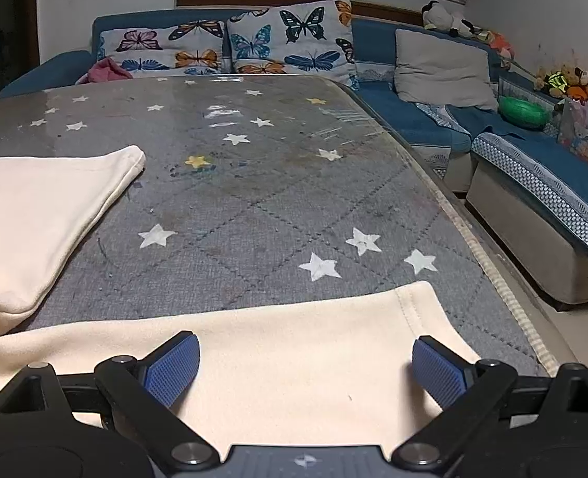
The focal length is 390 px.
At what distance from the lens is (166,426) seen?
0.062 meters

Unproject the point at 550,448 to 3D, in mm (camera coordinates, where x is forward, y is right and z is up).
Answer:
(48, 44, -36)

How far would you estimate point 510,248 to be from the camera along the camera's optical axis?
1.333 metres

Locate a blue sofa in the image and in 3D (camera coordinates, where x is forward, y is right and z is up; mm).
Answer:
[539, 178], at (1153, 864, 218)

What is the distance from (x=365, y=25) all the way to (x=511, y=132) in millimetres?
934

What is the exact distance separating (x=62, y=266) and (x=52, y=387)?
0.146 meters

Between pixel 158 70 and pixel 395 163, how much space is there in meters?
1.542

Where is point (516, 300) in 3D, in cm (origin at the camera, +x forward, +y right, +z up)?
(20.4, 13.4, -3.7)

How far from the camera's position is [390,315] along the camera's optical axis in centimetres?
18.6

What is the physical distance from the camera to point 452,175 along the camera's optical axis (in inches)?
61.24

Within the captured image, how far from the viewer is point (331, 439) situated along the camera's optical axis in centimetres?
13.4

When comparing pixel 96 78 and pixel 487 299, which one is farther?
pixel 96 78

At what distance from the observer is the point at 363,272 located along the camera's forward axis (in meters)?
0.216

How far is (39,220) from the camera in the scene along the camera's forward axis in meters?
0.216

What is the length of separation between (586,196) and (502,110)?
0.828 meters

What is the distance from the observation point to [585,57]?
4.823 feet

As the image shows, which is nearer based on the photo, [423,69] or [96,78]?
[96,78]

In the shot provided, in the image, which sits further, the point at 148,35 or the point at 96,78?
the point at 148,35
